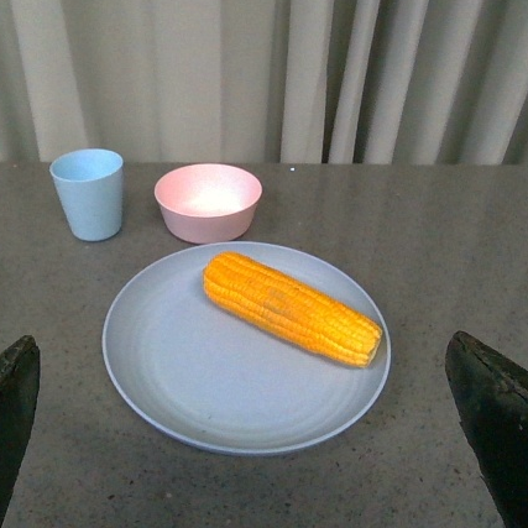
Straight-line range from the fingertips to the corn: 303 mm.
